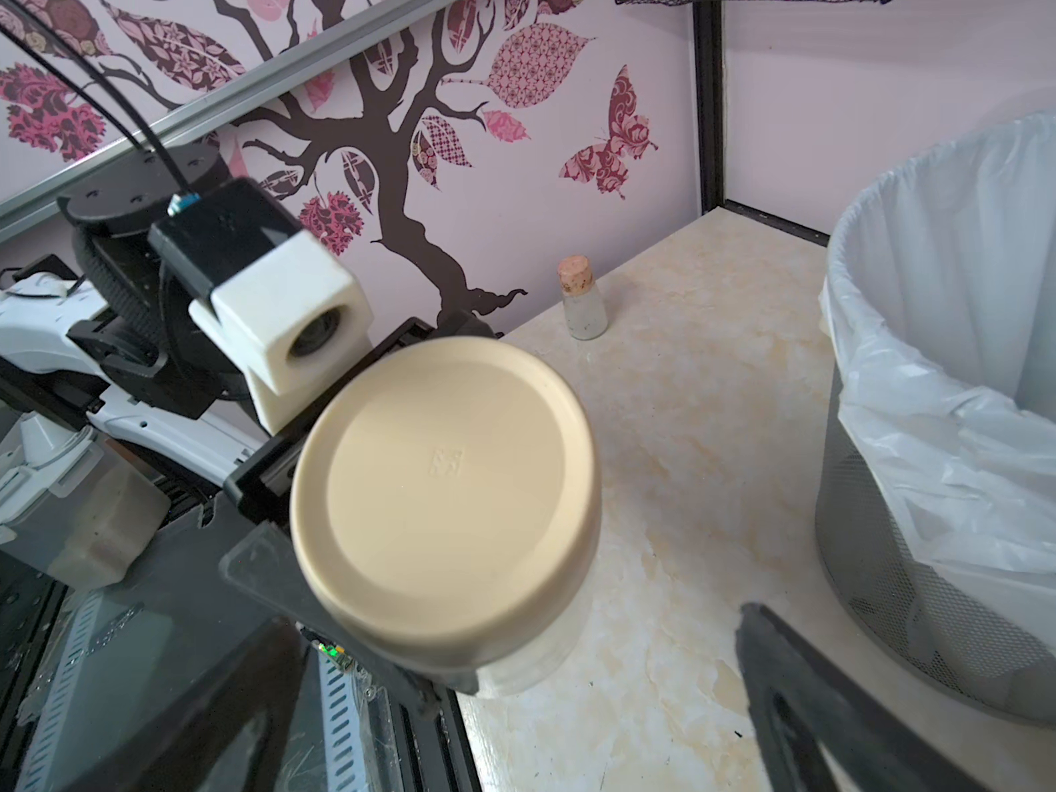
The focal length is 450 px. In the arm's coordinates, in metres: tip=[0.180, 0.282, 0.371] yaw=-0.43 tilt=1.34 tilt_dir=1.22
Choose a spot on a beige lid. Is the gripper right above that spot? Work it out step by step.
Beige lid: pixel (448, 489)
Spot straight below the gripper: (522, 636)
Error right in the picture ≈ -0.016 m
Error up in the picture ≈ 0.030 m
Picture right, in the arm's axes = (cos(yaw), sin(yaw)) = (cos(-0.43), sin(-0.43)) = (0.909, -0.417)
Picture up, in the arm's axes = (-sin(yaw), cos(yaw)) = (0.417, 0.909)
Move = error right × picture right + error up × picture up = -0.016 × (0.909, -0.417) + 0.030 × (0.417, 0.909) = (-0.002, 0.034) m
New position = tip + move = (0.180, 0.282) + (-0.002, 0.034) = (0.178, 0.316) m
Length of the move = √((-0.002)² + 0.034²) = 0.034 m
Lined up (within 0.02 m)? 0.034 ≥ 0.02, so no
